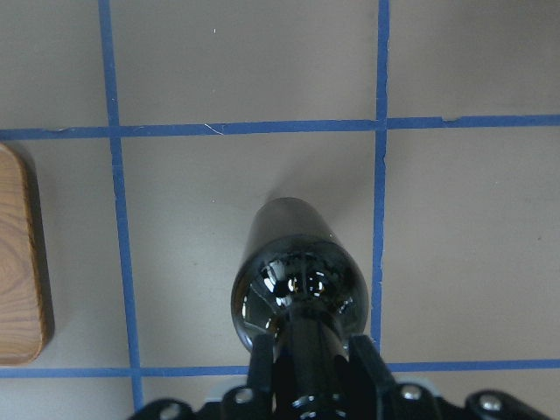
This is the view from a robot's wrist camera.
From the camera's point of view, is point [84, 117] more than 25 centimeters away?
Yes.
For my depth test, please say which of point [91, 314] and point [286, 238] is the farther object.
point [91, 314]
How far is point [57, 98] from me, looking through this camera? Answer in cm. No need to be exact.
37
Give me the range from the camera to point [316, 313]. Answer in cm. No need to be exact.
18
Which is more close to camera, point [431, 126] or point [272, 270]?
point [272, 270]
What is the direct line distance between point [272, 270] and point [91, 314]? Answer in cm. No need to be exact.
28
